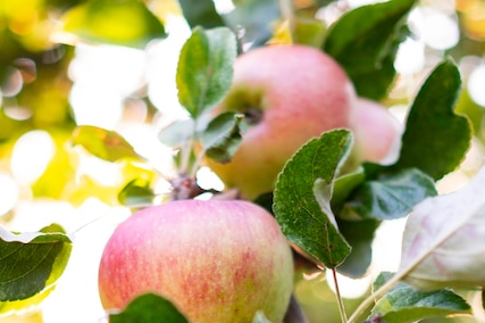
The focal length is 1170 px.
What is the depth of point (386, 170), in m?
0.520
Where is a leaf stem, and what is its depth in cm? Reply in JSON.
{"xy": [381, 292], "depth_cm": 42.6}
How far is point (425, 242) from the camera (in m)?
0.416
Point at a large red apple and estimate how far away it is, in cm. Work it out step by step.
Pixel: (201, 263)
Endpoints: (103, 254), (292, 272)
Span in the image = sqrt((292 - 103)^2 + (272 - 254)^2) = 190 px
Physical span: about 7.3 cm
Depth = focal length * physical span / span in the image = 1170 * 7.3 / 190 = 45.0 cm
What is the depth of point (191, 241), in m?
0.448
